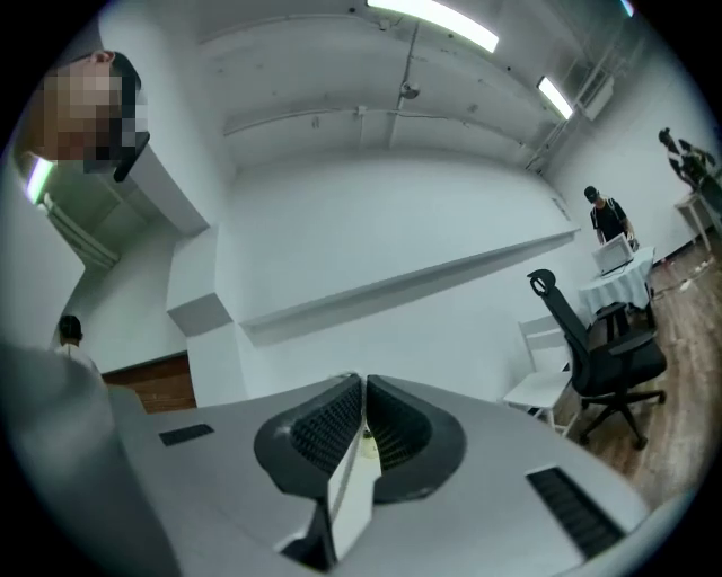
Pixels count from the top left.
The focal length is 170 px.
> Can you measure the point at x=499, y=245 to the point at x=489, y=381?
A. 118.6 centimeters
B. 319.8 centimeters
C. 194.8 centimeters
A.
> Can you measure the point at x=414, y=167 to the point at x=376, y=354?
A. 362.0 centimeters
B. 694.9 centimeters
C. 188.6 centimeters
C.
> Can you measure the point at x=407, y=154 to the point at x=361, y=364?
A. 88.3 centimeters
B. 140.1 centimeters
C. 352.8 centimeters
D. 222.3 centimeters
D.
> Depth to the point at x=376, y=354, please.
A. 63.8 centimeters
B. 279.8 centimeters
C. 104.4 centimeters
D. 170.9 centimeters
C.
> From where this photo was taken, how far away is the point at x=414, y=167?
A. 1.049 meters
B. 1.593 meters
B.
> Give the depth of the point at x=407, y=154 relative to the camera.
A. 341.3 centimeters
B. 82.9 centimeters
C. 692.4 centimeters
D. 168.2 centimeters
D.
